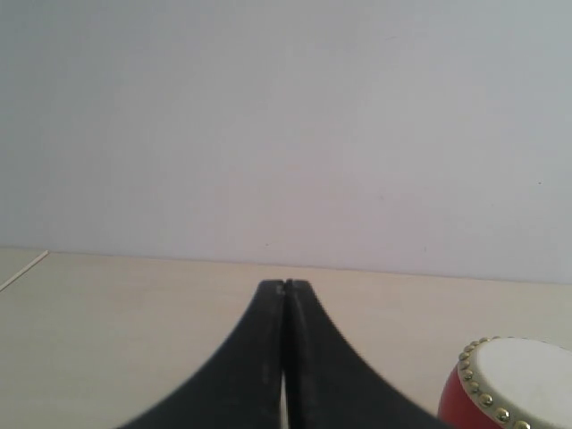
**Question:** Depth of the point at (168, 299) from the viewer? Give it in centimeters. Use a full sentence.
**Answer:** The point at (168, 299) is at a depth of 58.7 cm.

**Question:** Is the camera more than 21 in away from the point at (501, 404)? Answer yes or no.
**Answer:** no

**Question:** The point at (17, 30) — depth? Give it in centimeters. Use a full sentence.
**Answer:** Looking through the camera, the point at (17, 30) is about 58.9 cm away.

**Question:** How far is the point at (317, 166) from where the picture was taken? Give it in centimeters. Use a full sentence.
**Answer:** From where the picture was taken, the point at (317, 166) is about 64.5 cm away.

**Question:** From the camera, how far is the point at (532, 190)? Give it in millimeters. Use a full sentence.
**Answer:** The point at (532, 190) is at a depth of 649 mm.

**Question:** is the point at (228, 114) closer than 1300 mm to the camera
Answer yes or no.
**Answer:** yes

